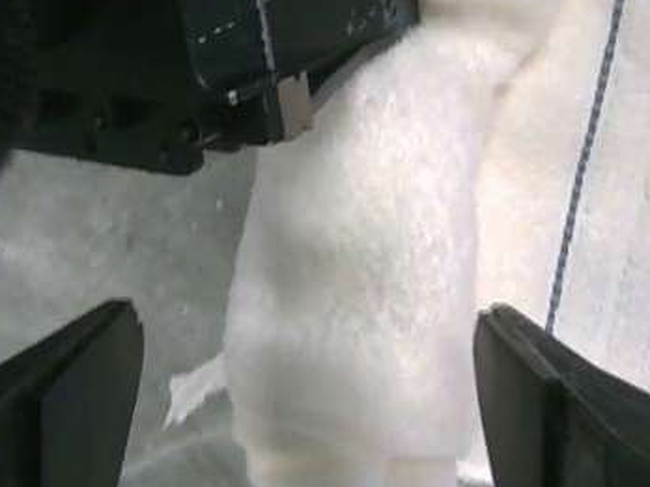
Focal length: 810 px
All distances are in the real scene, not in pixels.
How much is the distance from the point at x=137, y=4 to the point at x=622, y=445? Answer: Somewhere around 8.3cm.
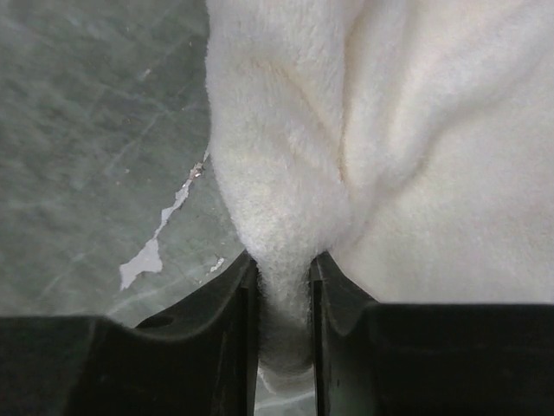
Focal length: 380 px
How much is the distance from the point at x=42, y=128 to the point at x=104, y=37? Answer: Somewhere around 6.4cm.
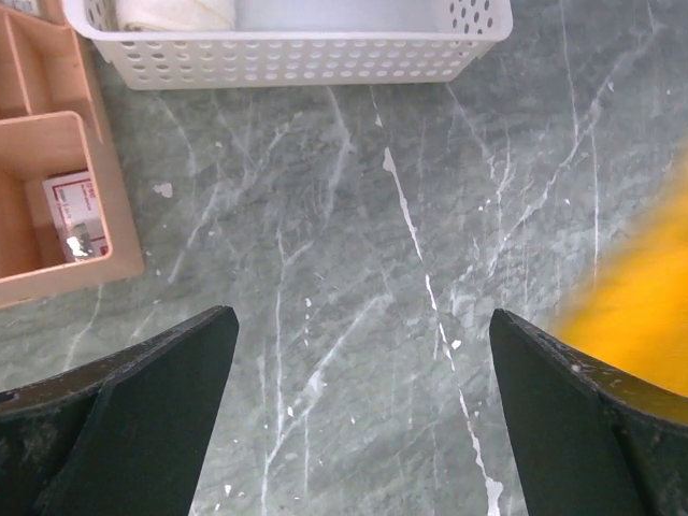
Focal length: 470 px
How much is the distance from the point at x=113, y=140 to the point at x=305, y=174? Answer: Somewhere around 14.1cm.
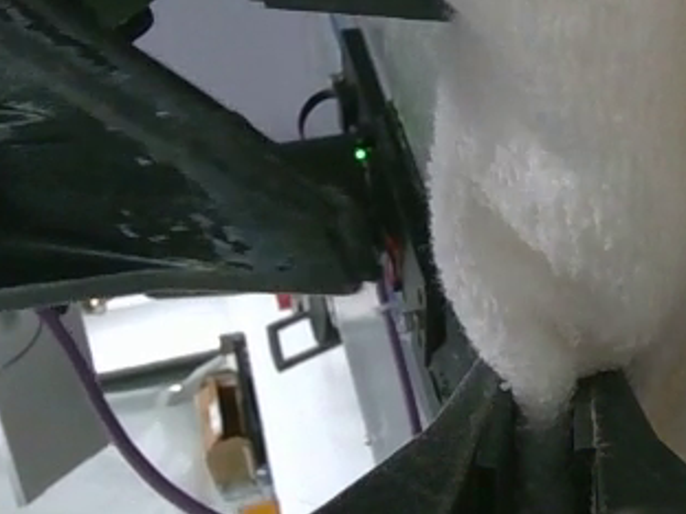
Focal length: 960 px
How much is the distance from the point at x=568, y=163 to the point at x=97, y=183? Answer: Somewhere around 5.6cm.
